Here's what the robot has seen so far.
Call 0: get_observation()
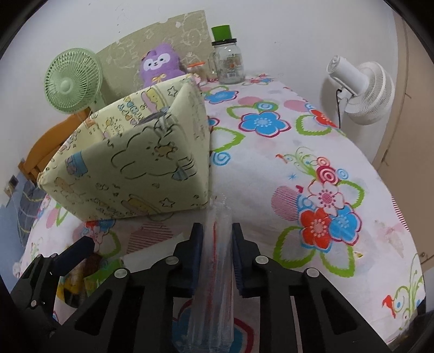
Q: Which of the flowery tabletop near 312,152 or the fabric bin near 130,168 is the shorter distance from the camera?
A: fabric bin
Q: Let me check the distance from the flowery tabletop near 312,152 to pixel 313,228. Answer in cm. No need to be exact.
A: 10
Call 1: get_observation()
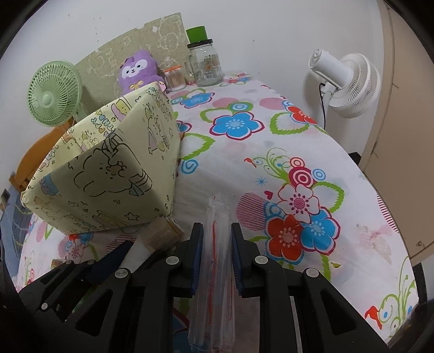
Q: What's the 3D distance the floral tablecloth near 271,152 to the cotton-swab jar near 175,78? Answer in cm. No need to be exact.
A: 43
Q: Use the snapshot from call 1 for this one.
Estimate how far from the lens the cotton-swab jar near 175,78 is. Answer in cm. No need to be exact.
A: 43
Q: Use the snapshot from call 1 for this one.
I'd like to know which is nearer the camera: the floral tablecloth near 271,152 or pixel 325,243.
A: pixel 325,243
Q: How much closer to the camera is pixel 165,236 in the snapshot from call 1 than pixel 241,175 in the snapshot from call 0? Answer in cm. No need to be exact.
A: 5
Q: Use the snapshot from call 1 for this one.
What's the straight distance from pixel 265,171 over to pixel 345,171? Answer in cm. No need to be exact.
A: 10
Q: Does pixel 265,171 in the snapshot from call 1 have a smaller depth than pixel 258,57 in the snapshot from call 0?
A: Yes
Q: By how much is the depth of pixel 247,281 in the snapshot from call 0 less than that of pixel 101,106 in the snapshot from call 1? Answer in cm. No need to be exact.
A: 43
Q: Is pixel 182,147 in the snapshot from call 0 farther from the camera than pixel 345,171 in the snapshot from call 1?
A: No
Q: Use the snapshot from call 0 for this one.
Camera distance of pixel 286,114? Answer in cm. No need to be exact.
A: 25
